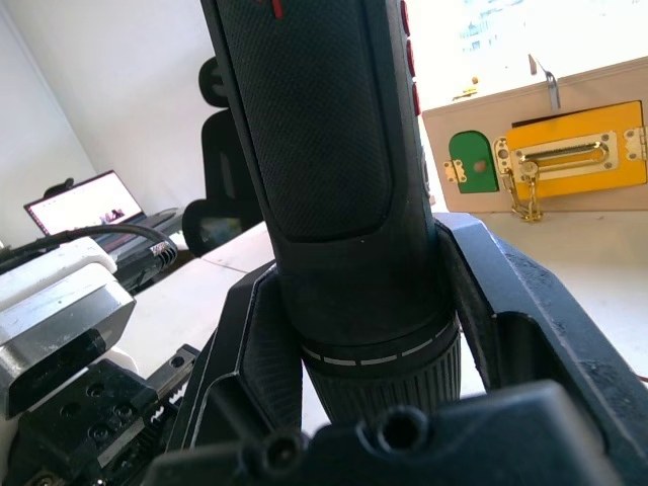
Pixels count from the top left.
Query: Who's closer to the camera, pixel (x=22, y=318) or pixel (x=251, y=151)? Reply in plain English.
Result: Looks like pixel (x=251, y=151).
Query: Find the depth of the electric screwdriver located at (x=334, y=183). Reply in plain English.
Result: It's about 6.7 centimetres away.
Query: Depth-wise, pixel (x=430, y=218) or pixel (x=595, y=86): which comes first? Reply in plain English.
Result: It's pixel (x=430, y=218).
Query: How far are pixel (x=240, y=403) and the electric screwdriver located at (x=334, y=183) from each other? Reply in plain English.
Result: Straight line: 3.9 centimetres.
Query: Camera distance of pixel (x=270, y=307)? Reply in plain English.
Result: Depth: 8.0 centimetres.
